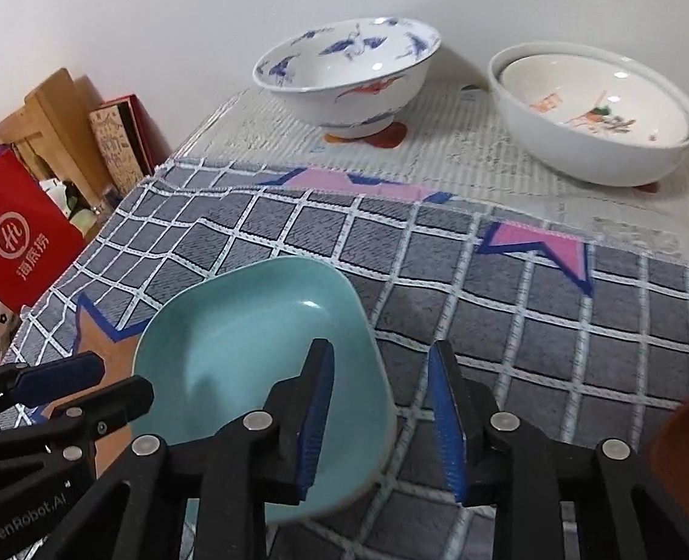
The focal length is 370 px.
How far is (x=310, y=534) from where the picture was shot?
0.153 meters

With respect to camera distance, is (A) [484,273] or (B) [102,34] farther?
(B) [102,34]

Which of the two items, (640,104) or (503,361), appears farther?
(640,104)

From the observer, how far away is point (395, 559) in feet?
0.449

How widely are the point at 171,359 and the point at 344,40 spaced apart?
36.8 centimetres

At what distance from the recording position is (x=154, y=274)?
261 mm

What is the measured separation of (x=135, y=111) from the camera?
0.602 metres

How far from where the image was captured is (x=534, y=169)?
274 mm

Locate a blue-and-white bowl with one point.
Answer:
[347, 70]

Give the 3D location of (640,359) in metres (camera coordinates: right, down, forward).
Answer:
(0.171, 0.050, 0.165)

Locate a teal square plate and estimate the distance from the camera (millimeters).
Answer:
[251, 328], 221 millimeters

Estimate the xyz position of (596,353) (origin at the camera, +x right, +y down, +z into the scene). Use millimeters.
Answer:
(143, 45, 177)

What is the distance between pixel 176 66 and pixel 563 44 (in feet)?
1.858

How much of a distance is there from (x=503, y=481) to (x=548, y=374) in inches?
5.54

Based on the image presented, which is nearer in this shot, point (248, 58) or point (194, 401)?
point (194, 401)

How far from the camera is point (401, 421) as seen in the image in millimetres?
183

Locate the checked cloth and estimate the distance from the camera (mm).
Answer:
[586, 328], 187 mm

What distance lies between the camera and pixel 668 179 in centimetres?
23.4

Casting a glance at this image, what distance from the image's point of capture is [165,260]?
0.268 meters

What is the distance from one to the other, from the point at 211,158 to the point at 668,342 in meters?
0.439
